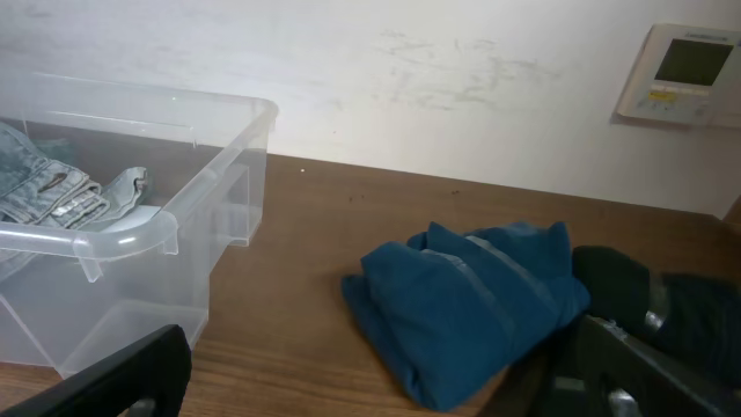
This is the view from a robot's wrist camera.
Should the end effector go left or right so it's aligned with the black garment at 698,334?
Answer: Right
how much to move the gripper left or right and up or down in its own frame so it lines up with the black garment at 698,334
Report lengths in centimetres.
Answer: 28.6cm to the right, 16.3cm down
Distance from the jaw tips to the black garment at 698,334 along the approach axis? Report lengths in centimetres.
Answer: 17.8cm
